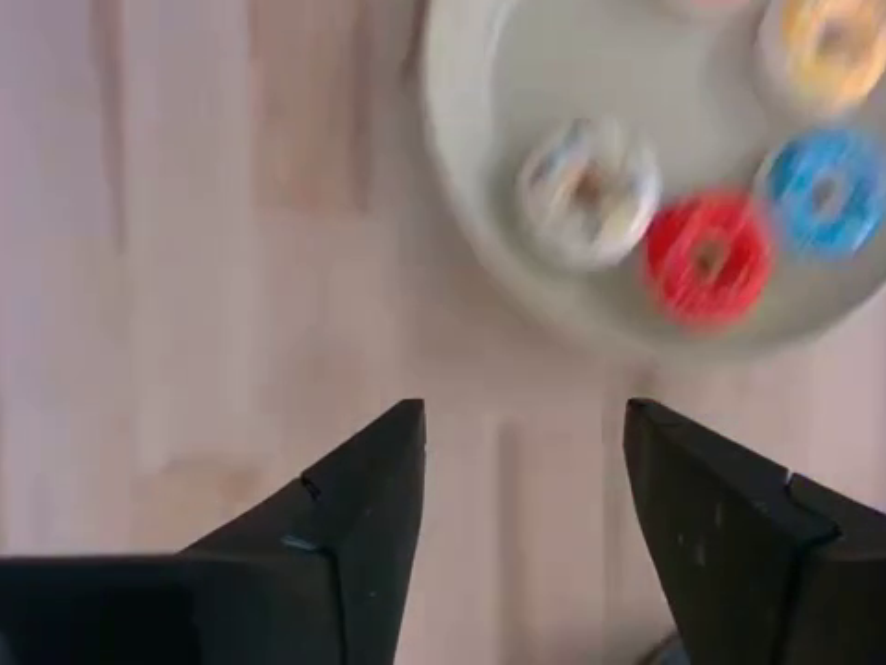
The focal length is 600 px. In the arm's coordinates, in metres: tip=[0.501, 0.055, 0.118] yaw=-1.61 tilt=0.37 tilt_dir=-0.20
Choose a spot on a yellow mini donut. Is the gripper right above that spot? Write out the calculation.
Yellow mini donut: at (838, 30)
Going straight down, the gripper lands at: (489, 383)
Offset right in the picture ~ 0.132 m
Offset up in the picture ~ 0.135 m
Picture right, in the arm's axes = (cos(yaw), sin(yaw)) = (cos(-1.61), sin(-1.61)) = (-0.039, -0.999)
Picture up, in the arm's axes = (-sin(yaw), cos(yaw)) = (0.999, -0.039)
Move = offset right * picture right + offset up * picture up = 0.132 * (-0.039, -0.999) + 0.135 * (0.999, -0.039) = (0.130, -0.137) m
New position = tip + move = (0.501, 0.055) + (0.130, -0.137) = (0.631, -0.082) m
Length of the move = sqrt(0.130**2 + (-0.137)**2) = 0.189 m
Lined up (within 0.02 m)? 0.189 >= 0.02, so no
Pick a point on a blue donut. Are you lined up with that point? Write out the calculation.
Blue donut: at (829, 172)
Going straight down, the gripper lands at: (489, 383)
Offset right in the picture ~ 0.130 m
Offset up in the picture ~ 0.081 m
Picture right, in the arm's axes = (cos(yaw), sin(yaw)) = (cos(-1.61), sin(-1.61)) = (-0.039, -0.999)
Picture up, in the arm's axes = (-sin(yaw), cos(yaw)) = (0.999, -0.039)
Move = offset right * picture right + offset up * picture up = 0.130 * (-0.039, -0.999) + 0.081 * (0.999, -0.039) = (0.076, -0.133) m
New position = tip + move = (0.501, 0.055) + (0.076, -0.133) = (0.577, -0.078) m
Length of the move = sqrt(0.076**2 + (-0.133)**2) = 0.153 m
Lined up (within 0.02 m)? 0.153 >= 0.02, so no
